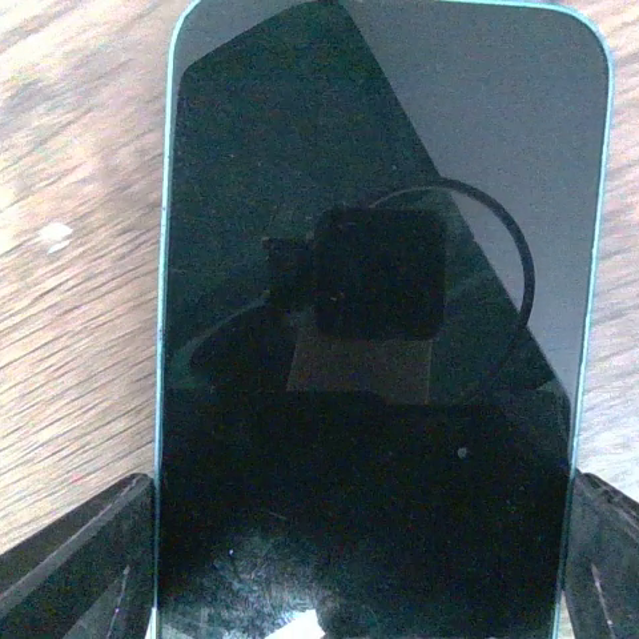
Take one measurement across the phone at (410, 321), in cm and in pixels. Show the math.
Physical size ≈ 6.8 cm
Edge pixels: (162, 314), (586, 327)
Size in the image = √((586 − 162)² + (327 − 314)²) = 424 px
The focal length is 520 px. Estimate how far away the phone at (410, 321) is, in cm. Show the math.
Depth = focal length × physical size ÷ size in the image = 520 × 6.8 ÷ 424 = 8.3 cm
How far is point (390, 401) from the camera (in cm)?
8.3
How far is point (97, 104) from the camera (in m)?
0.094
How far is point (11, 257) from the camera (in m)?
0.098
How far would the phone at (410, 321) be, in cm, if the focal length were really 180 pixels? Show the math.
Depth = focal length × physical size ÷ size in the image = 180 × 6.8 ÷ 424 = 2.9 cm
